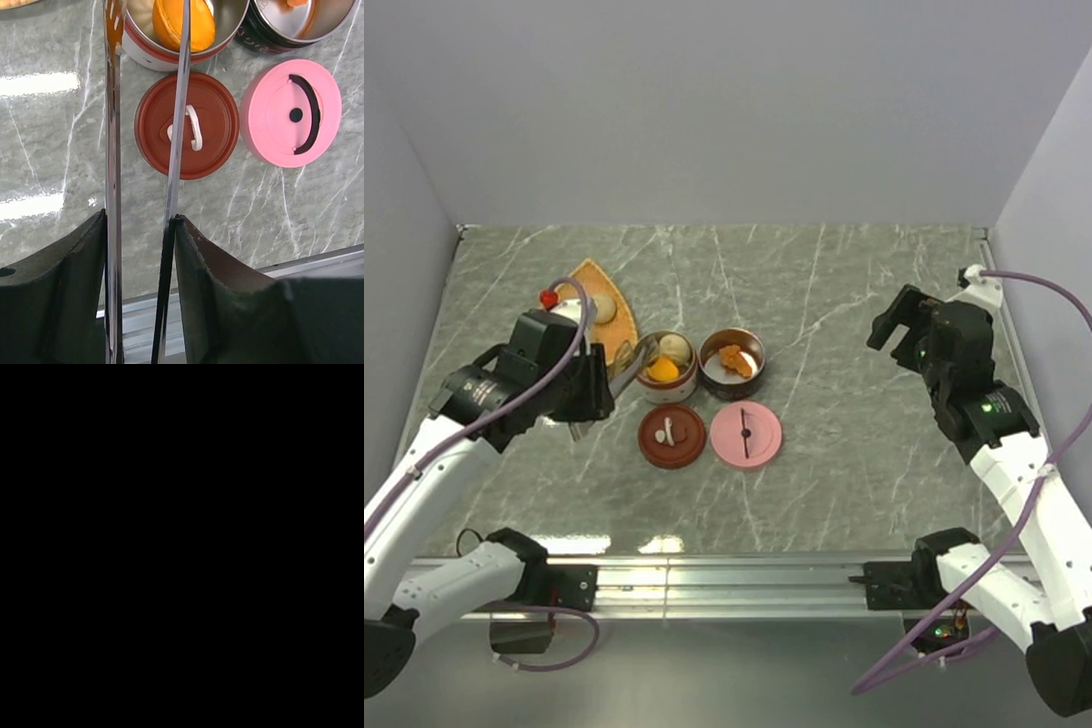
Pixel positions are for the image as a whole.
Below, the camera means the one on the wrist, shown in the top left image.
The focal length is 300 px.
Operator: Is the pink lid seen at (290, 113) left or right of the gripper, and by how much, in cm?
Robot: Right 16.1 centimetres
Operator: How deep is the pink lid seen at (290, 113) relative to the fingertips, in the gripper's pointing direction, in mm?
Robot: 197 millimetres
